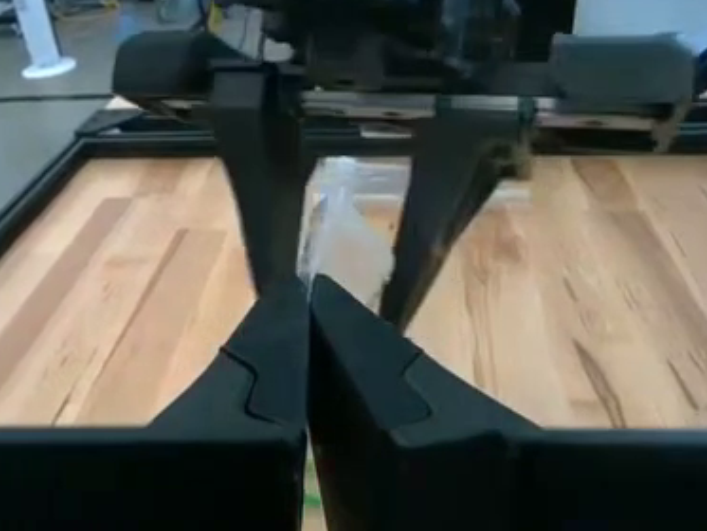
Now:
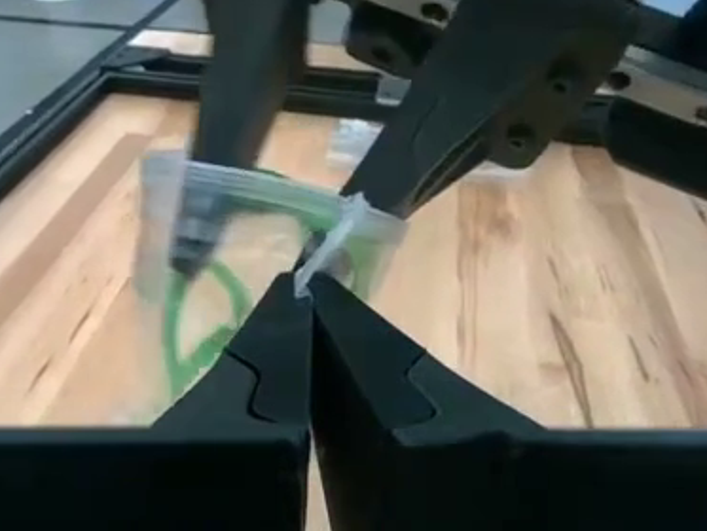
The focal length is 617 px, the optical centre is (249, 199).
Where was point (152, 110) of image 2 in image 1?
[131, 172]
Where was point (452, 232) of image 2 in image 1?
[456, 262]
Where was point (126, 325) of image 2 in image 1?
[110, 406]
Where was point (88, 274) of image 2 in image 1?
[68, 352]
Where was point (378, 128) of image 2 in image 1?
[366, 163]
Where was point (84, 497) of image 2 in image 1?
on the gripper
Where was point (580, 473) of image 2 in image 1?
on the gripper
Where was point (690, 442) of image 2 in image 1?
on the gripper
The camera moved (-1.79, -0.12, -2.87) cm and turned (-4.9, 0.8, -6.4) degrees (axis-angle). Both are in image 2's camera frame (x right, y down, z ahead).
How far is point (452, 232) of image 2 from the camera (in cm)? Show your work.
Match in image 1: (456, 262)
Lens distortion: small
Without the rotation = (456, 262) rotated by (4.9, -0.8, 6.4) degrees = (440, 231)
Disparity in x = 440 - 452 = -12 px
Pixels from centre = 440 - 249 = 191 px
Depth = (focal length * move right - pixels from centre * move ahead) / disparity = (617 * (-1.79) - 191 * (-2.87)) / (-12) = (-1104.43 - (-548.17)) / (-12) = -556.26 / (-12) = 46.4 cm
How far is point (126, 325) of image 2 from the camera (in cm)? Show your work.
Match in image 1: (110, 406)
Lens distortion: small
Without the rotation = (110, 406) rotated by (4.9, -0.8, 6.4) degrees = (85, 333)
Disparity in x = 85 - 126 = -41 px
Pixels from centre = 85 - 249 = -164 px
Depth = (focal length * move right - pixels from centre * move ahead) / disparity = (617 * (-1.79) - (-164) * (-2.87)) / (-41) = (-1104.43 - 470.68) / (-41) = -1575.11 / (-41) = 38.4 cm
